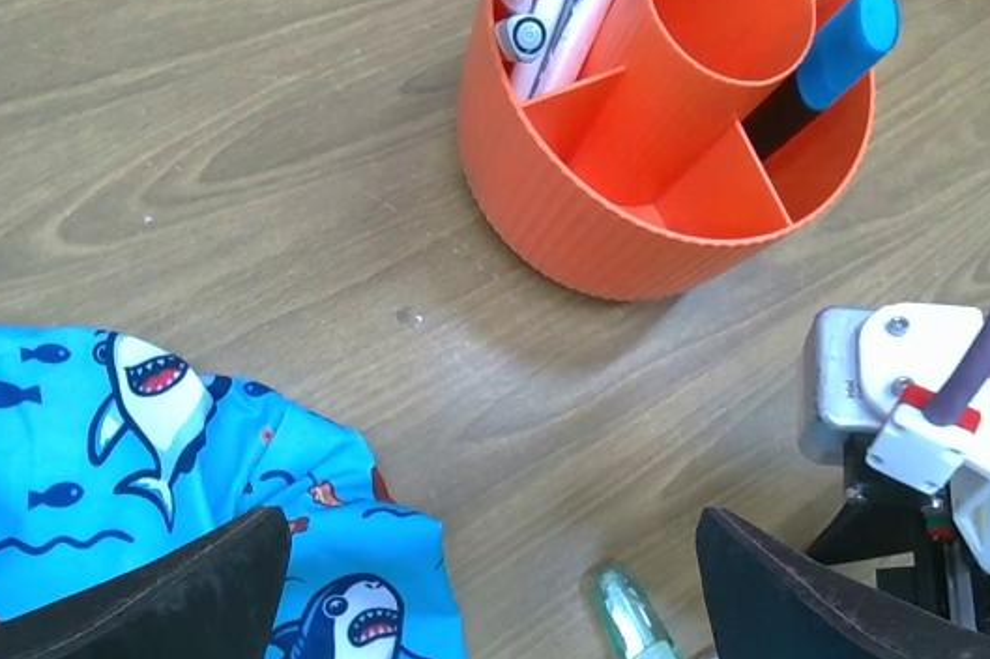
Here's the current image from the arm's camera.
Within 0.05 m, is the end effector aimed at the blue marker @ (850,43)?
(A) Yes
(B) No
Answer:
B
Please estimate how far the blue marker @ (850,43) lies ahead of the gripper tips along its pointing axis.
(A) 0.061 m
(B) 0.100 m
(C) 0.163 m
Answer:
C
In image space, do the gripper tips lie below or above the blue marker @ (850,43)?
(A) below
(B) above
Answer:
A
